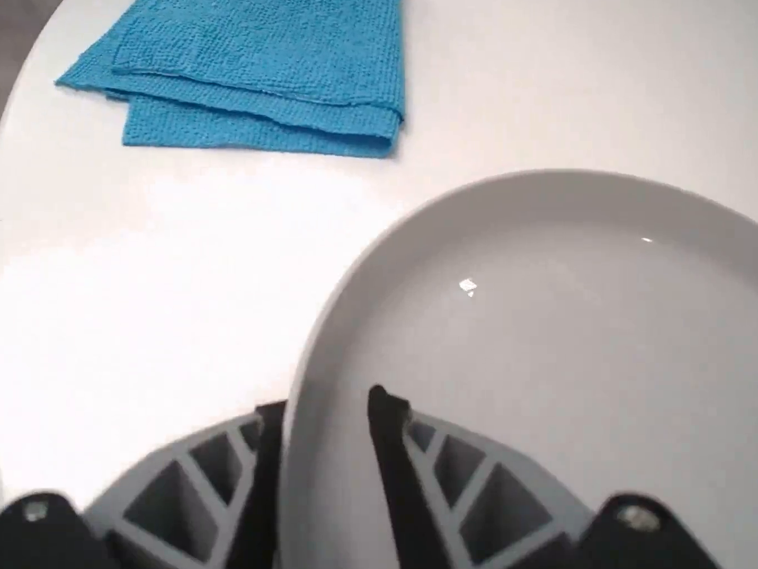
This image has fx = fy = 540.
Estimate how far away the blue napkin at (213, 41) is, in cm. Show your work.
Actual size: about 12.6 cm
Edges: (98, 41), (401, 43)
Size in the image = sqrt((401 - 98)^2 + (43 - 41)^2) = 303 px
Depth = focal length * actual size / size in the image = 540 * 12.6 / 303 = 22.5 cm
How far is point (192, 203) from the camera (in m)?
0.169
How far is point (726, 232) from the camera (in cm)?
16.0
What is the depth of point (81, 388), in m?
0.128
